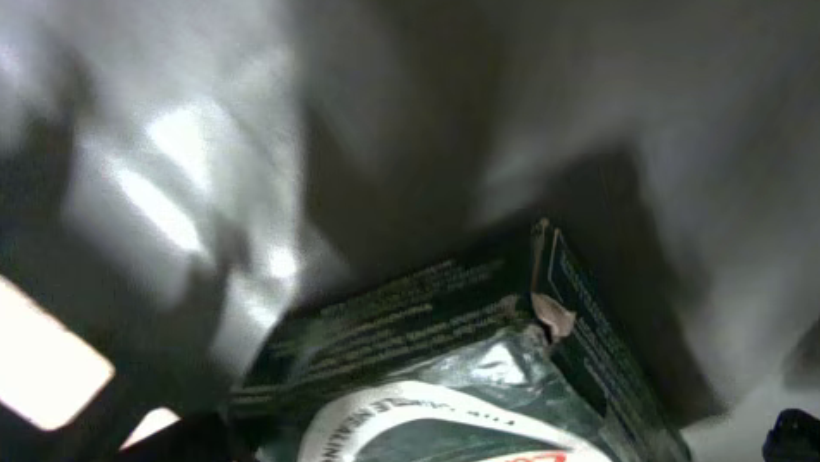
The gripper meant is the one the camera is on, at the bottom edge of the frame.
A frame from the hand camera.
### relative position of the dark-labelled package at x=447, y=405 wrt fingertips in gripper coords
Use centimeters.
0.6 centimeters left, 1.4 centimeters up and 0.6 centimeters back.

